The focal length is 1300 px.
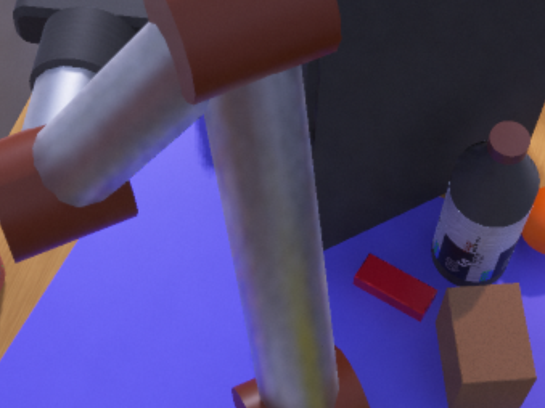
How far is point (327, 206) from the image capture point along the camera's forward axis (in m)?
1.05

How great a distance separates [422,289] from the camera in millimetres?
1096

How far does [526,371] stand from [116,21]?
0.42 m

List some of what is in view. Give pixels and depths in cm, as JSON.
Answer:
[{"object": "block", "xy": [394, 286], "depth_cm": 109.7}, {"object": "box", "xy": [484, 349], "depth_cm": 101.2}]

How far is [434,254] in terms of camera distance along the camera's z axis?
1.12m

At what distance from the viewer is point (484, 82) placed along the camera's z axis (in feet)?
3.29

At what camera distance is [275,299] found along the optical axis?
0.80m

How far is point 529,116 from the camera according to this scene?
1.11 m

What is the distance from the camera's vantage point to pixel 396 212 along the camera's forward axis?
1.14 m

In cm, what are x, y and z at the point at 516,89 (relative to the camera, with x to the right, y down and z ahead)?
(19.6, -9.2, 104.4)

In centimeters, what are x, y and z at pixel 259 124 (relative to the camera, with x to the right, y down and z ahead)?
(-0.7, -4.2, 68.6)

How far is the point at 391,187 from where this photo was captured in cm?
108.6
